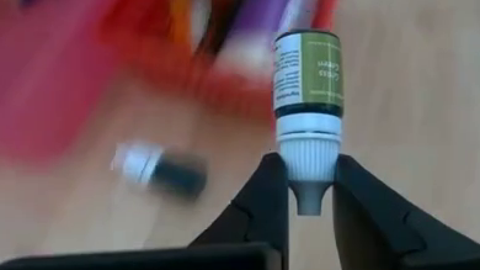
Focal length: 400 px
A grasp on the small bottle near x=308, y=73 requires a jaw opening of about 17mm.
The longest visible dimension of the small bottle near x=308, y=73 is 47mm.
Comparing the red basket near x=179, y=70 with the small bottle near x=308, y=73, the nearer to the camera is the small bottle.
